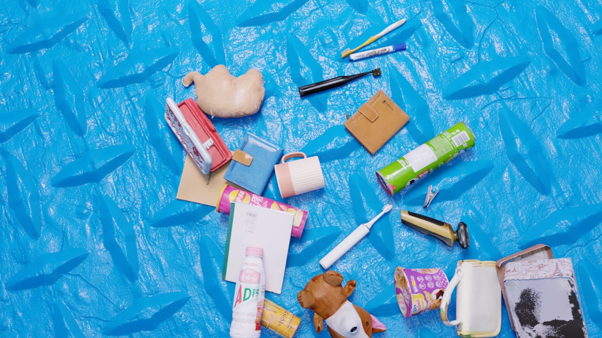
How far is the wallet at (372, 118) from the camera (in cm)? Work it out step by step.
Opposite edges: (356, 139), (395, 103)
Physical size across the view: about 13.1 cm
Size in the image = sqrt((395 - 356)^2 + (139 - 103)^2) = 53 px
Focal length: about 430 px
Distance from the camera = focal length * physical size / size in the image = 430 * 13.1 / 53 = 106.3 cm
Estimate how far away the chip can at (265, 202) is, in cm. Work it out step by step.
Opposite edges: (218, 196), (304, 224)
Physical size across the view: about 21.4 cm
Size in the image = sqrt((304 - 218)^2 + (224 - 196)^2) = 90 px
Distance from the camera = focal length * physical size / size in the image = 430 * 21.4 / 90 = 102.2 cm
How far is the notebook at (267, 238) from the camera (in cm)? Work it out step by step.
Opposite edges: (281, 211), (267, 291)
Physical size across the view: about 19.1 cm
Size in the image = sqrt((281 - 267)^2 + (291 - 211)^2) = 81 px
Distance from the camera = focal length * physical size / size in the image = 430 * 19.1 / 81 = 101.4 cm
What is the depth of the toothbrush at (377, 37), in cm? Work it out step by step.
Opposite edges: (341, 55), (406, 19)
Physical size across the view: about 18.9 cm
Size in the image = sqrt((406 - 341)^2 + (55 - 19)^2) = 74 px
Distance from the camera = focal length * physical size / size in the image = 430 * 18.9 / 74 = 109.8 cm
